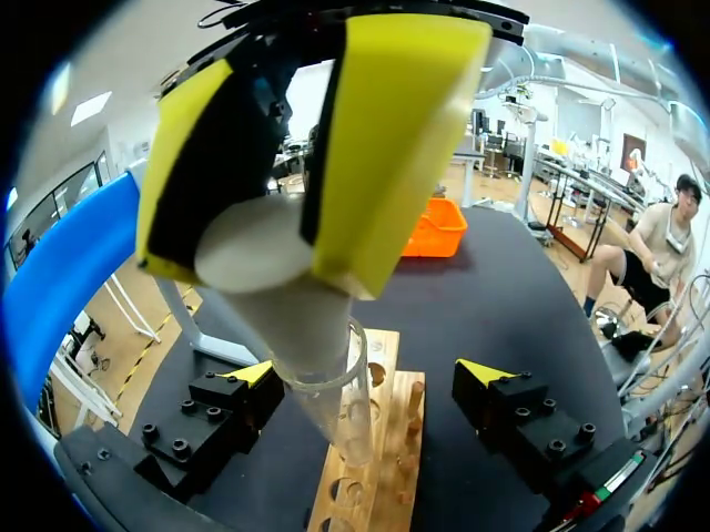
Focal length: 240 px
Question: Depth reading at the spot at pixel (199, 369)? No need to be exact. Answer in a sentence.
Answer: The picture puts the spot at pixel (199, 369) at a depth of 26 cm.

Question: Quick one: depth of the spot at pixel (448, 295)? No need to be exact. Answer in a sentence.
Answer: Judging by eye, the spot at pixel (448, 295) is 34 cm from the camera.

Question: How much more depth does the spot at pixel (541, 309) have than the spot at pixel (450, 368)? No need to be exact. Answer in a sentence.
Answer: How much farther the spot at pixel (541, 309) is than the spot at pixel (450, 368) from the camera: 5 cm.

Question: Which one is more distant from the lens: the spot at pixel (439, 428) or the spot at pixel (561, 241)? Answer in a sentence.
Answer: Out of the spot at pixel (439, 428) and the spot at pixel (561, 241), the one further from the camera is the spot at pixel (561, 241).

